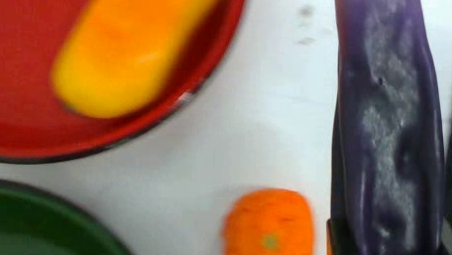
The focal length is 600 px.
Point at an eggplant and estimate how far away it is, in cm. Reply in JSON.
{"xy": [387, 152], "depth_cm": 17.6}
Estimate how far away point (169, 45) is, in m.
0.343
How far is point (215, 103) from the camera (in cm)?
38.3
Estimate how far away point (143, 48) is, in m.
0.335
